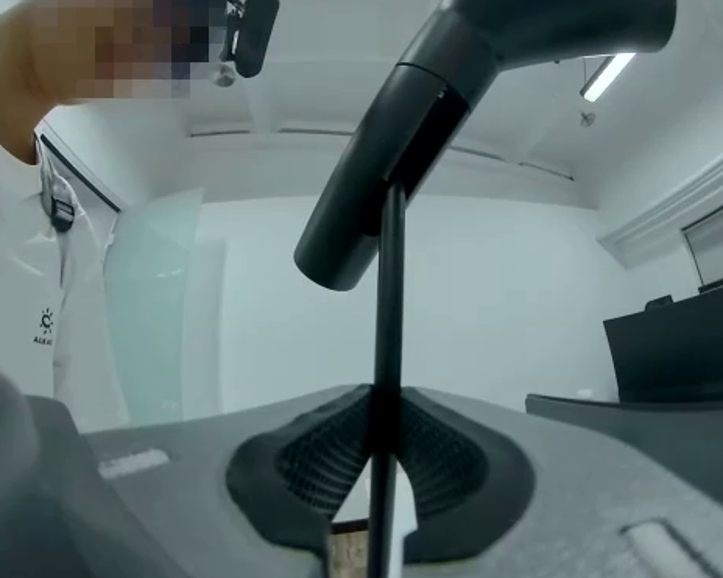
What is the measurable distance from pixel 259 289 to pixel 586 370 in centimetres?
293.1

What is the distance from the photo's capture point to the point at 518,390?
1.538 metres

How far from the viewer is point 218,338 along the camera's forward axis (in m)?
1.490

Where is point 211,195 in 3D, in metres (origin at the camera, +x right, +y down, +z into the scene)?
(-1.449, -0.868, 1.960)

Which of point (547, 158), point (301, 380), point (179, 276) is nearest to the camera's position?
point (179, 276)

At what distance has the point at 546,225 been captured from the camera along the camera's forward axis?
197.6 cm

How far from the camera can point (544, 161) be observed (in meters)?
2.408

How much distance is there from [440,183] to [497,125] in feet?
3.659

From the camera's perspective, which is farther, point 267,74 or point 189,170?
point 189,170

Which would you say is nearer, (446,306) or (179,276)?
(179,276)

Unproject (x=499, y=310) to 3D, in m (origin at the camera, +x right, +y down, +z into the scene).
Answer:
(1.088, 0.185, 1.687)

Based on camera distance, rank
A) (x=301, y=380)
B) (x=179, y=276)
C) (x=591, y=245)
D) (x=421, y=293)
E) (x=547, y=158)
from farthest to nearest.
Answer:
(x=547, y=158) > (x=591, y=245) > (x=421, y=293) > (x=301, y=380) > (x=179, y=276)

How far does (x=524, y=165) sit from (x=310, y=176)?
8.674 feet

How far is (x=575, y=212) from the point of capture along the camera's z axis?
2.084 m

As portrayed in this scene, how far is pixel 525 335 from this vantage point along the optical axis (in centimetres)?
165.3

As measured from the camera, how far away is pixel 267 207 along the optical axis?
5.748 ft

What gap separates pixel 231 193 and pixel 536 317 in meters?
2.956

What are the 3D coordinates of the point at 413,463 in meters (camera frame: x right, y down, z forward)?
(0.023, 0.081, 0.094)

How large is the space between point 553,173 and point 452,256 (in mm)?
2409

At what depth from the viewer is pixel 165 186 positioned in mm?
1936

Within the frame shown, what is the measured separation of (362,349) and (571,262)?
7.403ft

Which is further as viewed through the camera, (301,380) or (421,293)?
(421,293)

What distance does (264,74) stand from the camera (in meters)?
1.619
